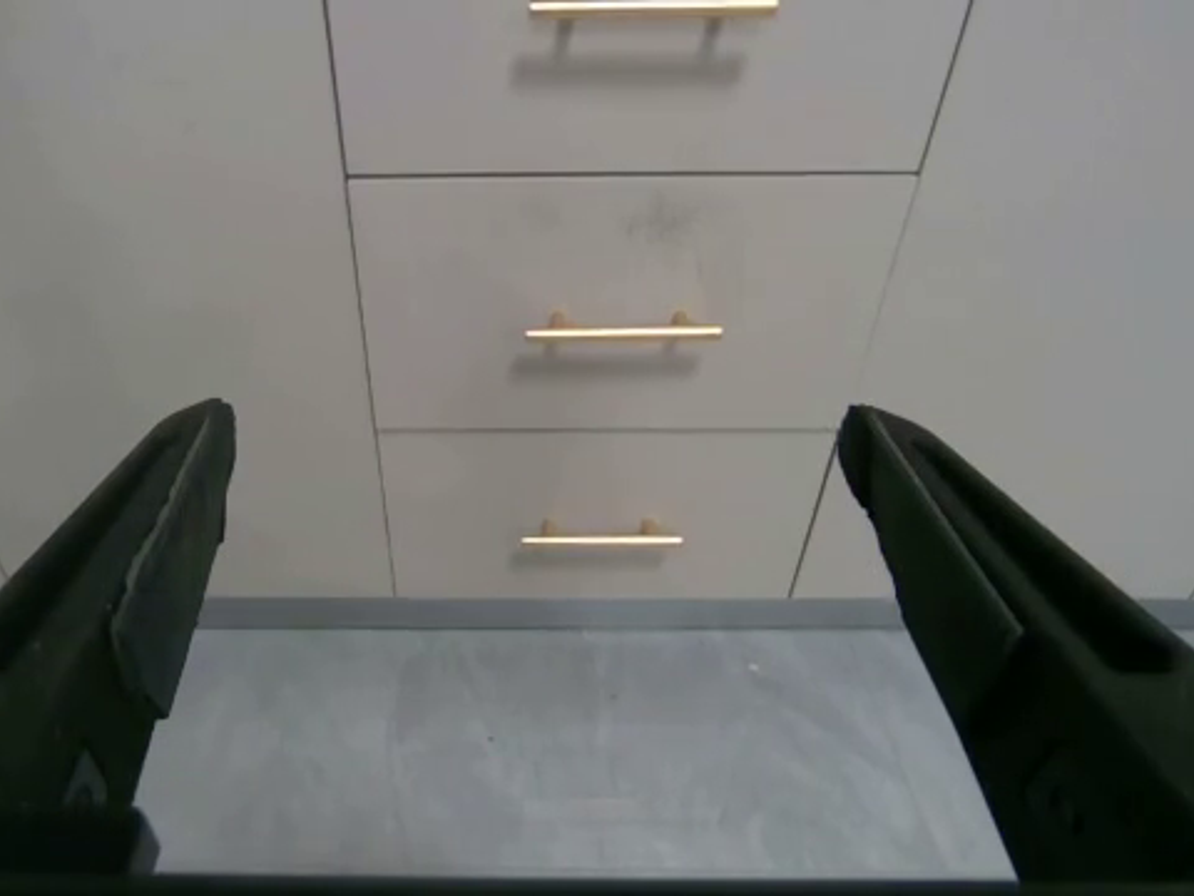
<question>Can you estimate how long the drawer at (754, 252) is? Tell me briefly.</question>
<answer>Maybe 15.6 in.</answer>
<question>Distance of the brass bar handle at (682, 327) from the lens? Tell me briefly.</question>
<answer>Around 25.1 in.</answer>
